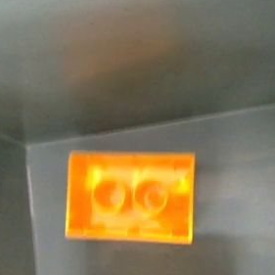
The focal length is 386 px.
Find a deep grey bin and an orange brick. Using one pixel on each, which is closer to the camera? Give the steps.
Deep grey bin: at (189, 54), depth ≈ 10.3 cm
Orange brick: at (131, 196), depth ≈ 14.7 cm
Depths: 10.3 < 14.7
Answer: deep grey bin
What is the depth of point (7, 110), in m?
0.131
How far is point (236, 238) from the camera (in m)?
0.155
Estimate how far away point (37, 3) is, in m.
0.075
